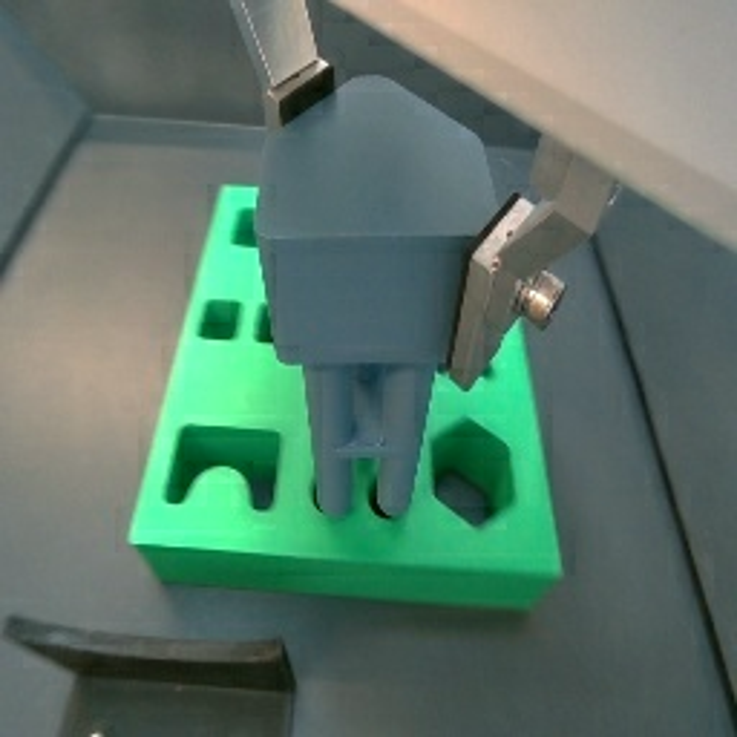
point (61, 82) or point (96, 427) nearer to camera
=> point (96, 427)
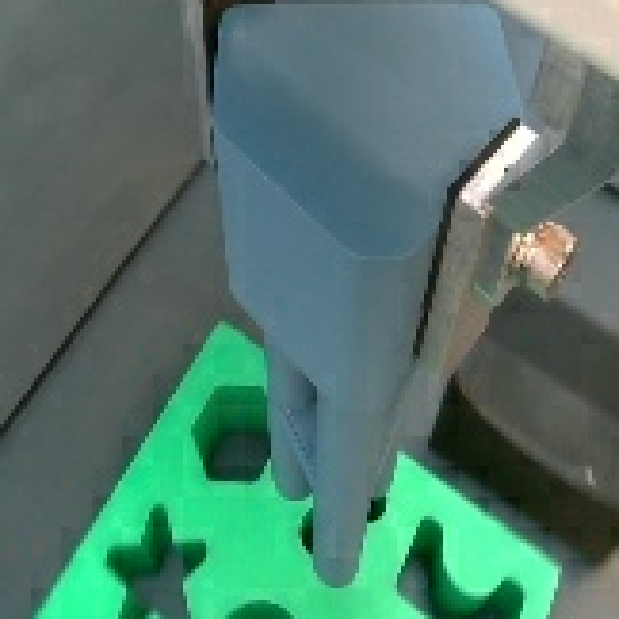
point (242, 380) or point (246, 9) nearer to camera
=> point (246, 9)
